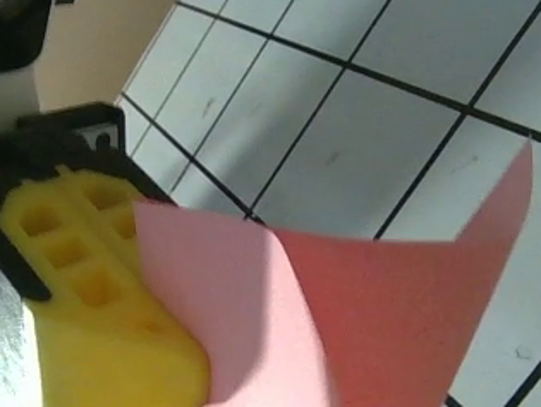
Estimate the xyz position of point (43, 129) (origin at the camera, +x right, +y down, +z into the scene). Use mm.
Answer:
(-62, -20, 180)

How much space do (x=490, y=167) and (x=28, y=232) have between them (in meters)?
0.201

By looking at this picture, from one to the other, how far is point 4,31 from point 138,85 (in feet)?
1.594

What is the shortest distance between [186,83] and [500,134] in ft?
1.016

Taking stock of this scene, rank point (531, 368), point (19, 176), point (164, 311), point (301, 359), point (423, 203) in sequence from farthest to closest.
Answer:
1. point (423, 203)
2. point (531, 368)
3. point (19, 176)
4. point (164, 311)
5. point (301, 359)

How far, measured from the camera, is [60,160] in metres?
0.169

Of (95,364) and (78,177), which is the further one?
(78,177)

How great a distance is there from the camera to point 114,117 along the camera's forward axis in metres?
0.210

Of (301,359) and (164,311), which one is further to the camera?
(164,311)

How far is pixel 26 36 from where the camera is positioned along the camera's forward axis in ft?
0.527

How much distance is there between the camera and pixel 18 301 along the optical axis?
13.1cm

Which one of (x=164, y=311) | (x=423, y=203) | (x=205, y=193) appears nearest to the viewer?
(x=164, y=311)

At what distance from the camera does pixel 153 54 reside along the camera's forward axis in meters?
0.632

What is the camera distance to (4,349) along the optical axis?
143 millimetres

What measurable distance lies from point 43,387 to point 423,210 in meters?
0.208

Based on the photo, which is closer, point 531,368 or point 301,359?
point 301,359

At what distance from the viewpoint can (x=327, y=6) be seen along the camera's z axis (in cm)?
43.7

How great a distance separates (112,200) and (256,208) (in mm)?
235

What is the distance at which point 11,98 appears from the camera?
0.174m

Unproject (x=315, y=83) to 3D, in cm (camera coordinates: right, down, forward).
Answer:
(2.5, -7.0, 41.0)

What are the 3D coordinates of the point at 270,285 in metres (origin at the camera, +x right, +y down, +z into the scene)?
(0.000, 0.014, 0.117)

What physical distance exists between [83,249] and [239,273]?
4.4 cm

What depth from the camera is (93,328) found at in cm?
13.1
